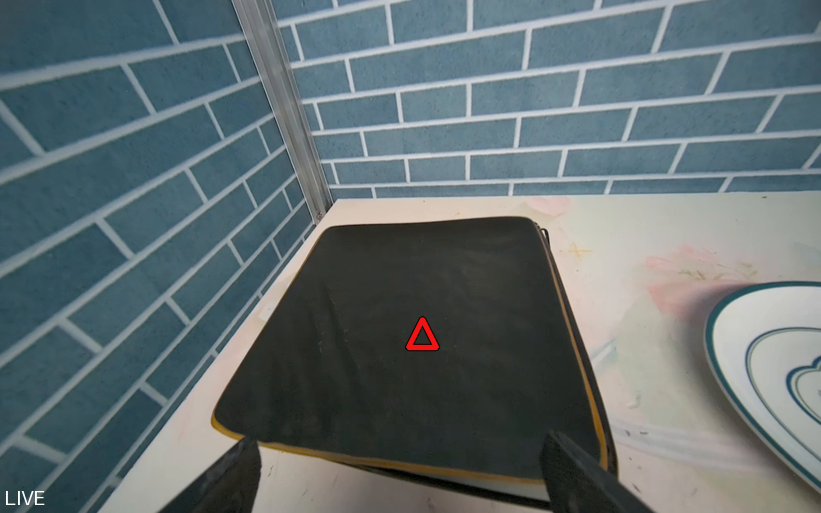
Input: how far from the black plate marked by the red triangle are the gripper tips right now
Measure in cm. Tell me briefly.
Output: I'd put it at 10.6 cm.
